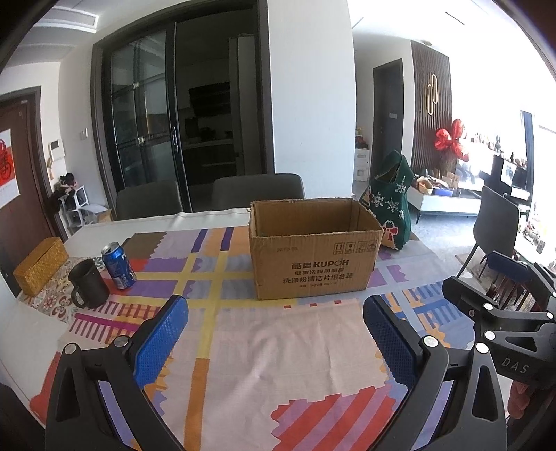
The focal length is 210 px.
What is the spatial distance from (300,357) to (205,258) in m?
0.357

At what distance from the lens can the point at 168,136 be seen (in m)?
1.427

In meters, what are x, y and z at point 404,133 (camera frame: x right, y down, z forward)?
(1.679, -1.334, 2.177)

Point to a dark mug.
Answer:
[88,288]

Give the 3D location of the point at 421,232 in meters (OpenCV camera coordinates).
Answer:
(1.633, -0.039, 1.995)

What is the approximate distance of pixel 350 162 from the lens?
1486 millimetres

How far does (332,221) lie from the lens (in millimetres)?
489

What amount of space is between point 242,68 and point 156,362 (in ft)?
5.935

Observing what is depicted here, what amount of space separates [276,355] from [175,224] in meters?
0.619

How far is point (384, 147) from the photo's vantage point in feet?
10.431

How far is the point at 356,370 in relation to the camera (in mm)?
271

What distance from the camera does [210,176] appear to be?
11.161ft

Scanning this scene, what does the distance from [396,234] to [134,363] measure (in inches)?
22.80

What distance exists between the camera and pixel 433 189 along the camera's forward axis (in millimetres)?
1928

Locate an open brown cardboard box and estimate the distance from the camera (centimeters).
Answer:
(309, 250), 35.0 centimeters

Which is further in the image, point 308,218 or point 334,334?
point 308,218

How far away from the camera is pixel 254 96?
4.444 feet

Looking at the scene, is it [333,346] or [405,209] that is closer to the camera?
[333,346]

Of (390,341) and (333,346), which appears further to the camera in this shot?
(333,346)

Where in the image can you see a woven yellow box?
(41, 265)

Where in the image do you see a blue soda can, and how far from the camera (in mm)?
(117, 265), 398 mm
